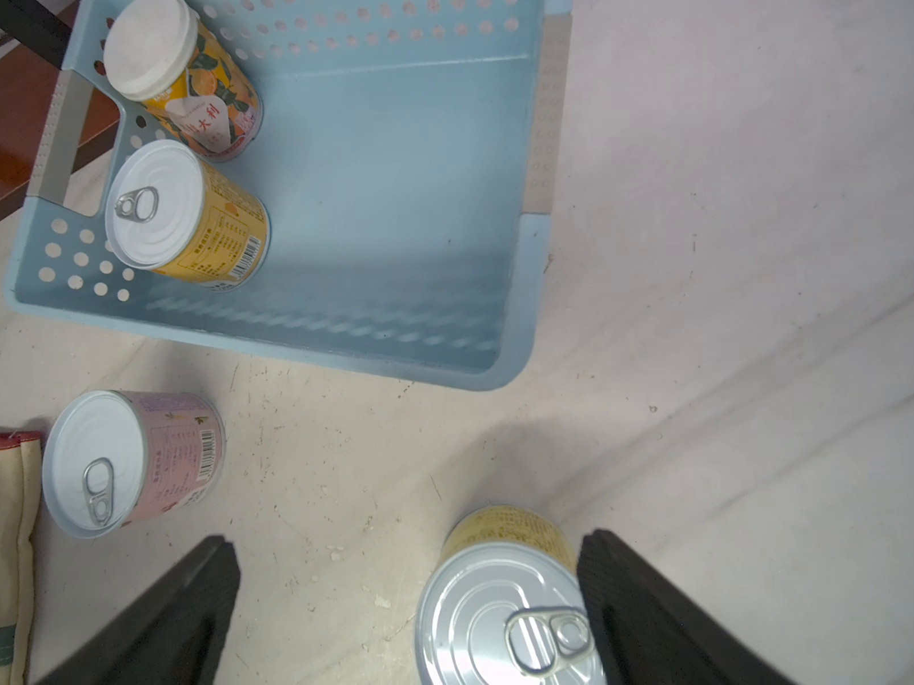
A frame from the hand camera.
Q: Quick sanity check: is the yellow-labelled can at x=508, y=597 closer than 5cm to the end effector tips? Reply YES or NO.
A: NO
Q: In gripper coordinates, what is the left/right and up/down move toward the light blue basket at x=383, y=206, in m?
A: Left: 0.016m, then up: 0.044m
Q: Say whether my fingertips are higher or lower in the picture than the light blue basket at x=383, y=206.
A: Lower
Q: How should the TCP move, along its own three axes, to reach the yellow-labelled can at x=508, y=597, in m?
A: Right: 0.041m, then down: 0.067m, then forward: 0.030m
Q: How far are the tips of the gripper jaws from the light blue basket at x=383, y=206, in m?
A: About 0.210m
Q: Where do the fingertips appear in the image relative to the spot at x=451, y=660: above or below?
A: Above
